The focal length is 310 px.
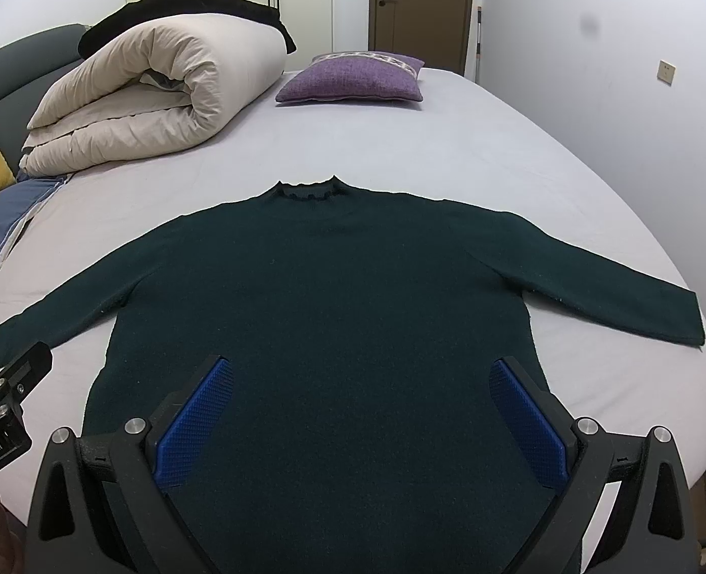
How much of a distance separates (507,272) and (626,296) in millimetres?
253

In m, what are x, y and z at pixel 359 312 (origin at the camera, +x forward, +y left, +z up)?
(0.383, -0.008, -0.032)

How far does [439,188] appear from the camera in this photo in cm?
62.3

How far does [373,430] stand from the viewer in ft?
0.946

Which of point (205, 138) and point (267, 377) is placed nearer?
point (267, 377)

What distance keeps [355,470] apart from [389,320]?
0.596 feet

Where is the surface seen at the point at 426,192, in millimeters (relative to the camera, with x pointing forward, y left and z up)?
(610, -150, 195)

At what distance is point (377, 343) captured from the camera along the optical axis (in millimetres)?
355

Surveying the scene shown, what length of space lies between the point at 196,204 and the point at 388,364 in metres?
0.520

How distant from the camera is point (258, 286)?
0.401 meters

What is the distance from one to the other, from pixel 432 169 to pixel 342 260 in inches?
15.80

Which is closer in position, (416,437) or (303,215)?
(416,437)

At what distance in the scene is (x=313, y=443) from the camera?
277 mm

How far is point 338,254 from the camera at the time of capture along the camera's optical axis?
17.71 inches

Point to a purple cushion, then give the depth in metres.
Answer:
(355,77), 0.888 metres

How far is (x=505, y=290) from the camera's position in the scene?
0.411 m

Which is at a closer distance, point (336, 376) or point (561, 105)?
point (336, 376)

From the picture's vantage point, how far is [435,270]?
430 mm
